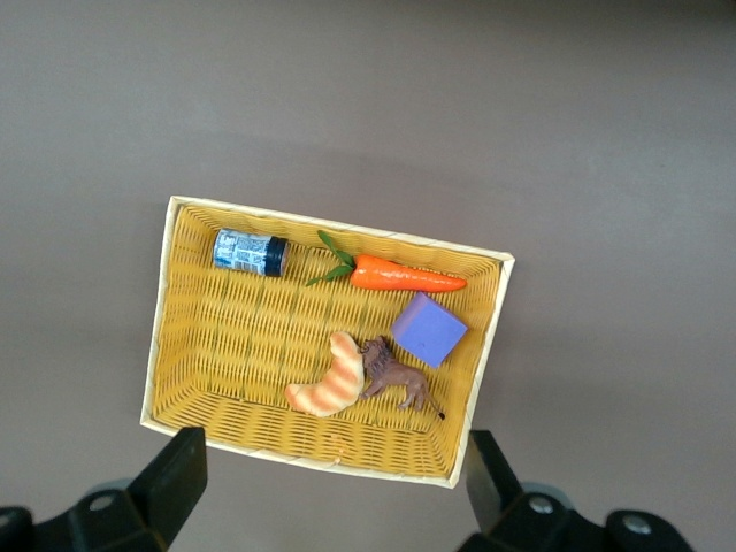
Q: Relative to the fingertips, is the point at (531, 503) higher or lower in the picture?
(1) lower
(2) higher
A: 1
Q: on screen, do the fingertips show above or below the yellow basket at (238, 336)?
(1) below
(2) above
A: 1
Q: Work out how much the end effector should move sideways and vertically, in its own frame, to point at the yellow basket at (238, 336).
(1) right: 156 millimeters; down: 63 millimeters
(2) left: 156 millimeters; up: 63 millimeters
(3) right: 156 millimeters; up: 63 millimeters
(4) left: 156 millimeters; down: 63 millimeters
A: 4
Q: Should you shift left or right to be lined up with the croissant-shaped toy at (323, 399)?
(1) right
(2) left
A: 2
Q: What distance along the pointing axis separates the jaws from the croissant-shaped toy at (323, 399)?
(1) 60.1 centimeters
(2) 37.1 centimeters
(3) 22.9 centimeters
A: 2
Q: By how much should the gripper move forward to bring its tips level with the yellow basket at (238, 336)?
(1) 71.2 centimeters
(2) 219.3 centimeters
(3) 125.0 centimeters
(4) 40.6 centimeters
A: 4
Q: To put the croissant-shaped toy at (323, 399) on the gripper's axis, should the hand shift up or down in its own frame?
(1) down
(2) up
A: 1
